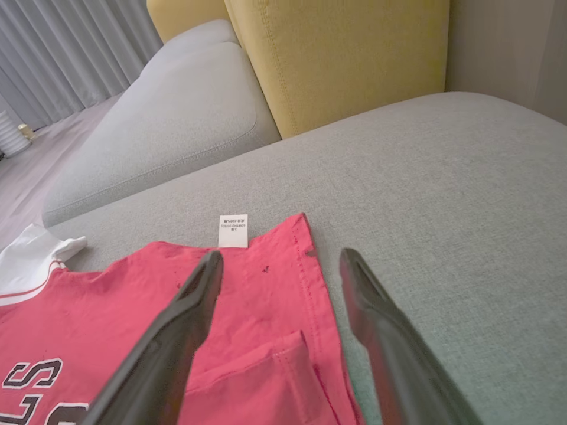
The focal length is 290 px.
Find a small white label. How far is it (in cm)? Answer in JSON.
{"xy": [233, 223], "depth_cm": 26.5}
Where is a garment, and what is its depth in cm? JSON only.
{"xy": [23, 363], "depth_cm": 24.1}
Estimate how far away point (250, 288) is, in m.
0.22
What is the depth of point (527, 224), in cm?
20.7
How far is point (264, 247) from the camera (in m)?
0.25
